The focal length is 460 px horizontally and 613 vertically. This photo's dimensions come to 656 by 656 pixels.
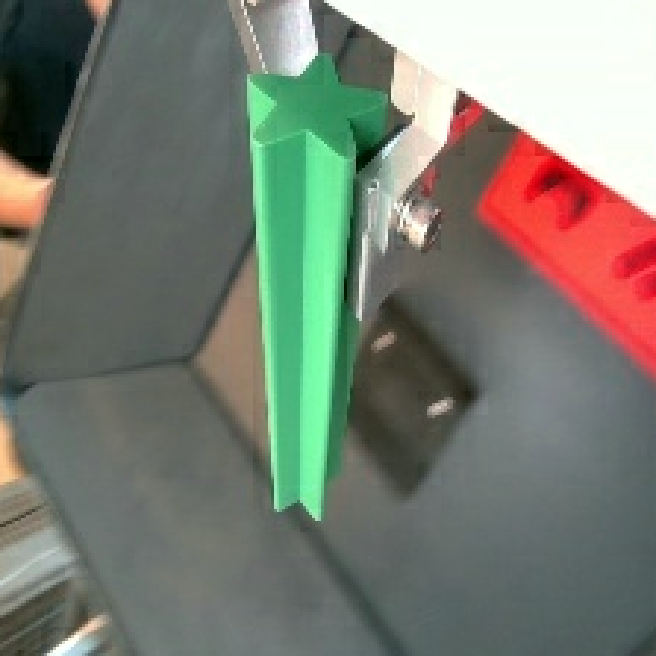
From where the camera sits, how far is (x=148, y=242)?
53.5cm

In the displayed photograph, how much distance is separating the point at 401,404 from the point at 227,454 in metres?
0.23

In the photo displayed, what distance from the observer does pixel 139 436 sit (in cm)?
56.5

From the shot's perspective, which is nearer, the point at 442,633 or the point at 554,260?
the point at 554,260

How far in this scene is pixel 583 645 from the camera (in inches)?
16.24

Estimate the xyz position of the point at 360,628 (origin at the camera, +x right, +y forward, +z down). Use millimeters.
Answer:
(36, 503, 250)

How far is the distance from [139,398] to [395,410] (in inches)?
13.15

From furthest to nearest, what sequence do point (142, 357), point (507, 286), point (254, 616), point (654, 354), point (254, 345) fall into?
1. point (142, 357)
2. point (254, 345)
3. point (254, 616)
4. point (507, 286)
5. point (654, 354)

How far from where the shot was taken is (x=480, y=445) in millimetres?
447

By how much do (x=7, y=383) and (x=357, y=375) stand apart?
17.31 inches

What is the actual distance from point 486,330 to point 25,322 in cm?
52.2

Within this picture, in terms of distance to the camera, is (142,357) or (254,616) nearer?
(254,616)

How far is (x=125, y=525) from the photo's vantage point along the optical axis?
1.705 feet

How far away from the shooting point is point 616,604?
40.2cm

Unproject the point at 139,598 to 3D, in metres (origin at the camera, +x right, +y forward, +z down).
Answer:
(-0.207, 0.490, 0.223)

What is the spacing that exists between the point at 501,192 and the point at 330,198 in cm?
31.9

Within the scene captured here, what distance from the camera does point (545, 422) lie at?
424mm

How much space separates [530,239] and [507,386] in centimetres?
11.1

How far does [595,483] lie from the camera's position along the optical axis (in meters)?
0.41

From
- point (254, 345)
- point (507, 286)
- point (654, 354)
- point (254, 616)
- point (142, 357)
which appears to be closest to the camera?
point (654, 354)

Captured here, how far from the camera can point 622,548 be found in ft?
1.31

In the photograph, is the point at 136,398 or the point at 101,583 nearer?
the point at 101,583

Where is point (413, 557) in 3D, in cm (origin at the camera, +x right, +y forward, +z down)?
(8.9, 47.7, 18.0)
